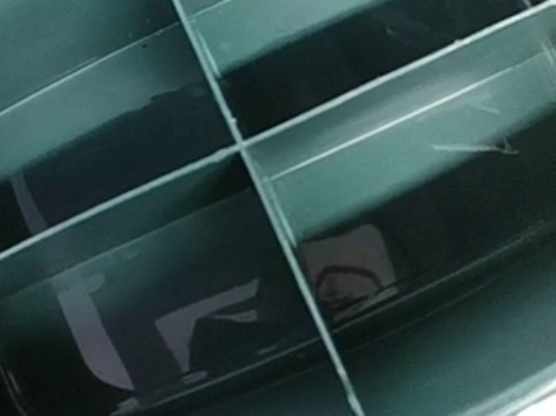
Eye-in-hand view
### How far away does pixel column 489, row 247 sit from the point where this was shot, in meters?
roughly 0.168 meters

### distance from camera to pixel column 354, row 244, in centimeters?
roughly 17.0 centimeters

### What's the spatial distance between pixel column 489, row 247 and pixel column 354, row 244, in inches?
roughly 1.7 inches

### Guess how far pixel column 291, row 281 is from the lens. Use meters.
roughly 0.169 meters

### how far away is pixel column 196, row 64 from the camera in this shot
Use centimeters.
roughly 17.4 centimeters

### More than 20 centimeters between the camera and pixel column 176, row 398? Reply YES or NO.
NO

